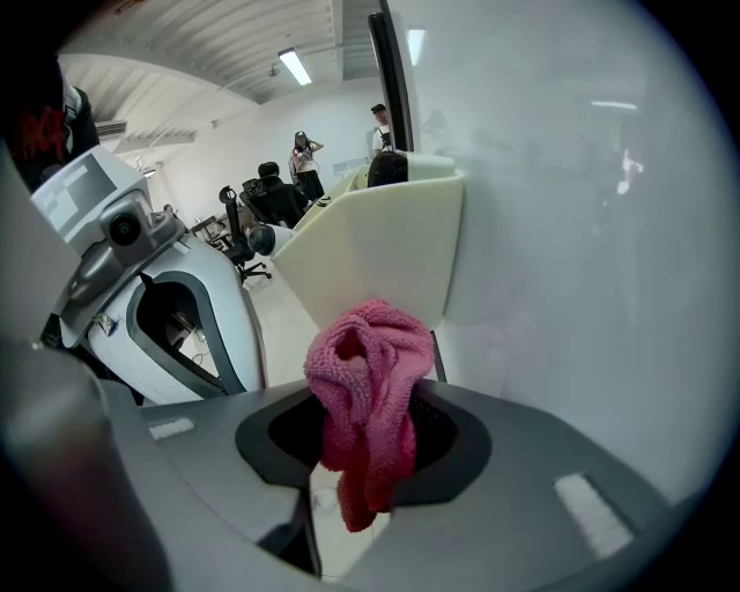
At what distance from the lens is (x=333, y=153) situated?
2.617m

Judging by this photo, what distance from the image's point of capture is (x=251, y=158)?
2.471 meters
